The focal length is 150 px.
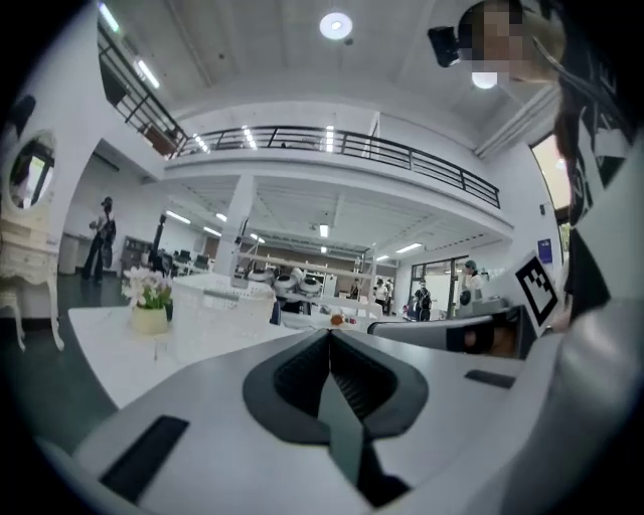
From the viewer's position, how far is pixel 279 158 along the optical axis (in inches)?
81.57

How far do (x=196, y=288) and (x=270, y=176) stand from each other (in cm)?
235.0

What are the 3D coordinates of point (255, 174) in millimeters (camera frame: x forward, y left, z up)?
(2107, 1106, 1303)

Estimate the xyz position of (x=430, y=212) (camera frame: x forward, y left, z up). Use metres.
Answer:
(2.381, -1.903, 0.801)

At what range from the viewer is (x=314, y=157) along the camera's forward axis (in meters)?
2.076

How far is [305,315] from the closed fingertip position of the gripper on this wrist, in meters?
2.558

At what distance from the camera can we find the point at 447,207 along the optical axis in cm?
211.2

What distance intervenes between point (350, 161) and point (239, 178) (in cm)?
183.4

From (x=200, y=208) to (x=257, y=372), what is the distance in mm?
5369

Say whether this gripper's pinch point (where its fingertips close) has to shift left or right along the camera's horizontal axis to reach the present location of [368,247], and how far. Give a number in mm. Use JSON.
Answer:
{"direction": "right", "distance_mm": 654}

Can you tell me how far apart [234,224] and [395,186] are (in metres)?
2.483

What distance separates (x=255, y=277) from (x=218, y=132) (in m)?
3.505

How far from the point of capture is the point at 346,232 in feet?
14.672

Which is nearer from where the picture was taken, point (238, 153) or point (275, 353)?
point (275, 353)

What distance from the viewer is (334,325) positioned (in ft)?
7.093

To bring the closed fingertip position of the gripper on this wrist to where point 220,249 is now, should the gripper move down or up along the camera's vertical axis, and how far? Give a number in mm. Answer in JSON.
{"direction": "up", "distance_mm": 149}

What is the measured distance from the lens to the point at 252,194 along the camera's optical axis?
7.046ft

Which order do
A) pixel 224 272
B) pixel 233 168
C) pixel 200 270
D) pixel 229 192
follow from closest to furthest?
pixel 224 272 < pixel 233 168 < pixel 229 192 < pixel 200 270

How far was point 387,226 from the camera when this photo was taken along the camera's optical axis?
3691 mm

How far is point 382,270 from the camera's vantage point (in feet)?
19.035

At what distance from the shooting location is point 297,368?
73 millimetres

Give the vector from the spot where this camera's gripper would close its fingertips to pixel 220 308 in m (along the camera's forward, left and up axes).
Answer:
(0.182, 0.241, -0.062)

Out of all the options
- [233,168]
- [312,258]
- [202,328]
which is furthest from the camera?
[312,258]

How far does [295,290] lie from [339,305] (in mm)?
667

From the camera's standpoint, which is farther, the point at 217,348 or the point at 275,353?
the point at 217,348

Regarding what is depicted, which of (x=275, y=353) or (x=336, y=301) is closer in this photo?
(x=275, y=353)

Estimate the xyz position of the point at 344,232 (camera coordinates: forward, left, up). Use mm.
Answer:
(4487, -584, 718)
